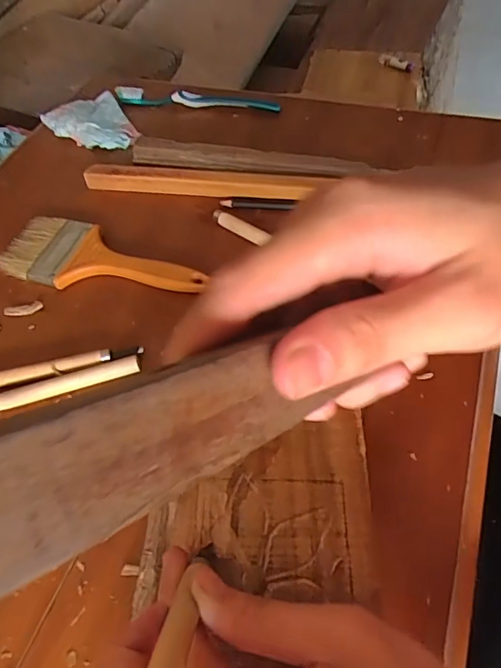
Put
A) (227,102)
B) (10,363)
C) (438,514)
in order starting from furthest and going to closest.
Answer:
(227,102)
(10,363)
(438,514)

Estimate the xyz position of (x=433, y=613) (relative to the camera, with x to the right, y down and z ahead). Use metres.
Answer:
(0.094, 0.143, 0.244)

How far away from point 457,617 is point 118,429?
234 millimetres

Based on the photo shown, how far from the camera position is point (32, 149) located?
0.529 metres

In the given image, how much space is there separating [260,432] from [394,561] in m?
0.181

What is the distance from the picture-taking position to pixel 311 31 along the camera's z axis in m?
1.255

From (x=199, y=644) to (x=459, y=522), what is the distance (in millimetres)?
167

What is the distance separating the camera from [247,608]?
0.575 ft

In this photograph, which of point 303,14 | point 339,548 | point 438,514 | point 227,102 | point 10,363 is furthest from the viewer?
point 303,14

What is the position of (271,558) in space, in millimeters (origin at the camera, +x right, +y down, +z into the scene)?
(10, 108, 229)

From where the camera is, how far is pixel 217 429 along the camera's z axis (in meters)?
0.115

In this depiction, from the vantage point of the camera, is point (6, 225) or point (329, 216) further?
point (6, 225)

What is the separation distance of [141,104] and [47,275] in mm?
279

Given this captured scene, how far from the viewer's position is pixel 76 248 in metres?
0.407

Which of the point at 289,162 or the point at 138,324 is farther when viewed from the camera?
the point at 289,162

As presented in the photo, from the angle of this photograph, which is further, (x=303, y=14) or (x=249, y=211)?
(x=303, y=14)

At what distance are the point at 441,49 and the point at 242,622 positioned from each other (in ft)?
4.071

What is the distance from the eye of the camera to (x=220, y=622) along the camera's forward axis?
0.173m

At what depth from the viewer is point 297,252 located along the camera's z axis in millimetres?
137

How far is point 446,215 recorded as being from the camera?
13.7 cm

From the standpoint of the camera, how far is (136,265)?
1.280 feet

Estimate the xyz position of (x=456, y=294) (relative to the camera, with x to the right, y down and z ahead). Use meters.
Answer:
(0.058, -0.011, 0.135)
